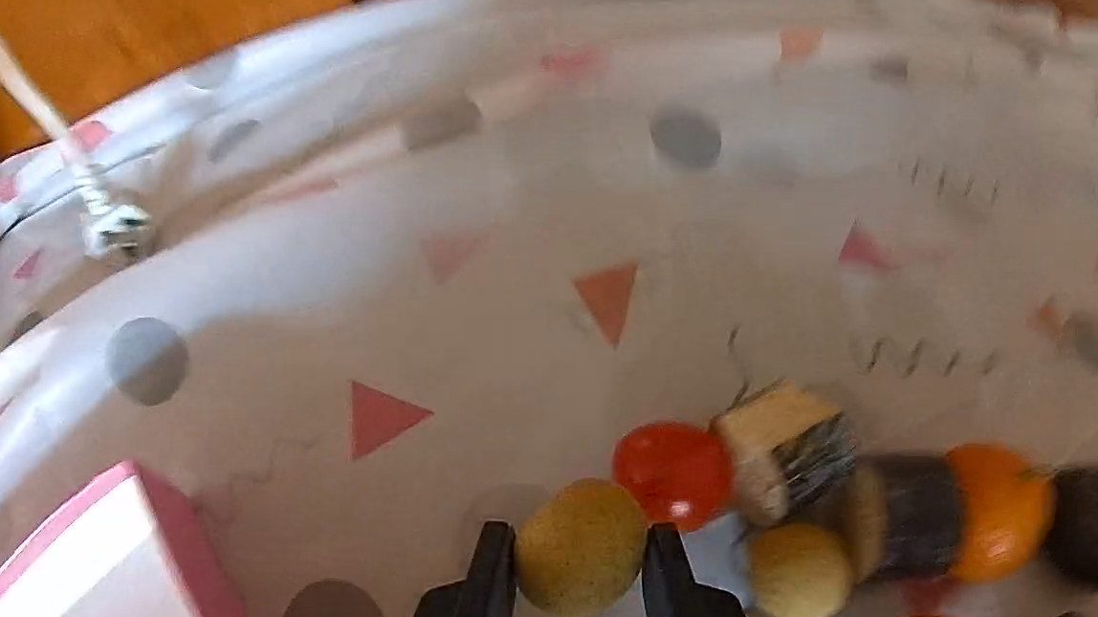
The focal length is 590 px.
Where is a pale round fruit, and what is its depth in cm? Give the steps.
Position in the image: (582, 545)
Edge pixels: (530, 602), (634, 498)
Apparent size = sqrt((634 - 530)**2 + (602 - 498)**2) = 147 px
Real size ~ 3.0 cm
Depth = focal length * real size / apparent size = 590 * 3.0 / 147 = 12.0 cm
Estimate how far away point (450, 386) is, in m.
0.173
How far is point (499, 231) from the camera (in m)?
0.204
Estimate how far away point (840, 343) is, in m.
0.185
